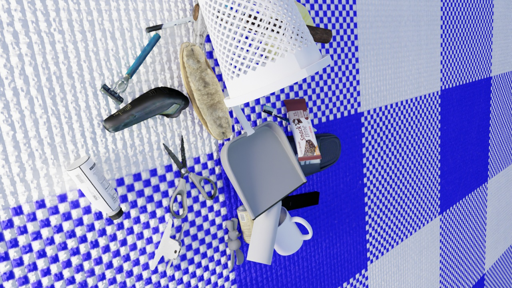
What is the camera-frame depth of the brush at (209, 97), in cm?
66.5
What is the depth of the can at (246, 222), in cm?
81.4
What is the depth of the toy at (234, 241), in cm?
80.0
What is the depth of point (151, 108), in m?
0.613
